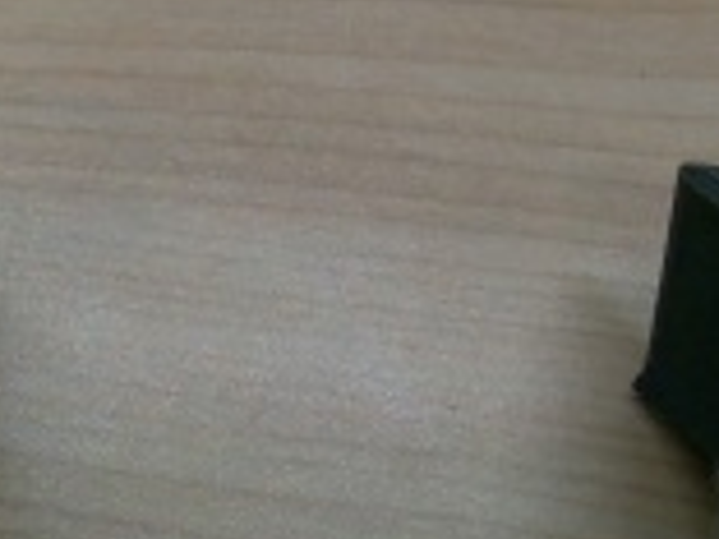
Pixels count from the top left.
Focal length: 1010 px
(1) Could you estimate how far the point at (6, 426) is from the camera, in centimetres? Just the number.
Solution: 9.8
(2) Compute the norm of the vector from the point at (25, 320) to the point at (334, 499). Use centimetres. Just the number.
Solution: 3.6
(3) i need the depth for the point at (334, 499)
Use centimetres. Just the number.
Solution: 10.0
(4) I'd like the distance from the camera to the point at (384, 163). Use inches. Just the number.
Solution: 4.6
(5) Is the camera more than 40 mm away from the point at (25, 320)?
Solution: yes
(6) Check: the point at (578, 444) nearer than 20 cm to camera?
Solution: yes
